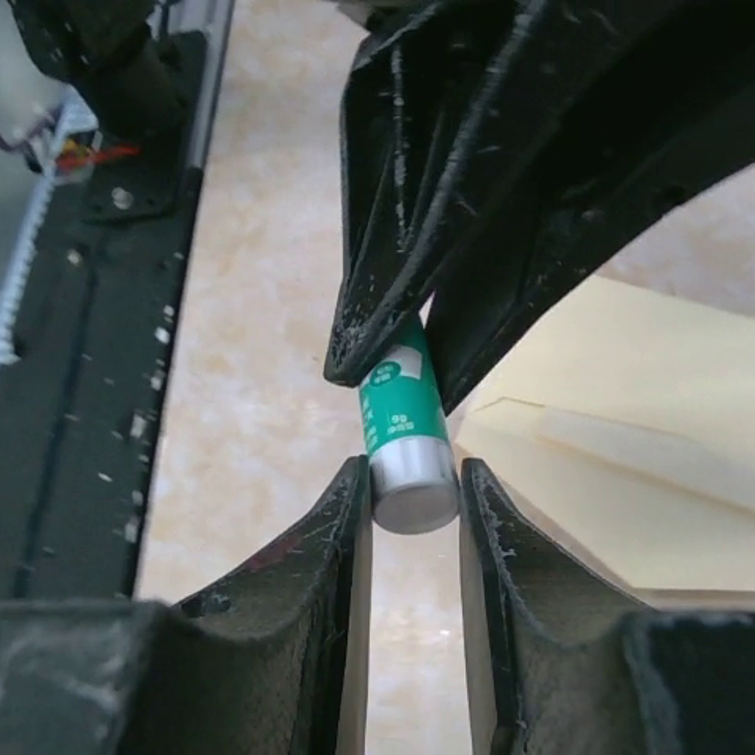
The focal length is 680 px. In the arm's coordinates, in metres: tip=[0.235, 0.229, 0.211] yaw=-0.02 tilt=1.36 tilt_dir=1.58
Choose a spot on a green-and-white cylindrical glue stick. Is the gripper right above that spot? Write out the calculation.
Green-and-white cylindrical glue stick: at (408, 449)
Where the gripper would land: (421, 476)
Gap right in the picture ≈ -0.001 m
Gap up in the picture ≈ 0.002 m
Picture right, in the arm's axes = (cos(yaw), sin(yaw)) = (cos(-0.02), sin(-0.02)) = (1.000, -0.020)
Picture up, in the arm's axes = (-sin(yaw), cos(yaw)) = (0.020, 1.000)
Move = gap right × picture right + gap up × picture up = -0.001 × (1.000, -0.020) + 0.002 × (0.020, 1.000) = (-0.001, 0.002) m
Target = tip + move = (0.235, 0.229) + (-0.001, 0.002) = (0.234, 0.231) m
Distance to move = √((-0.001)² + 0.002²) = 0.002 m
Lined up (within 0.02 m)? 0.002 < 0.02, so yes
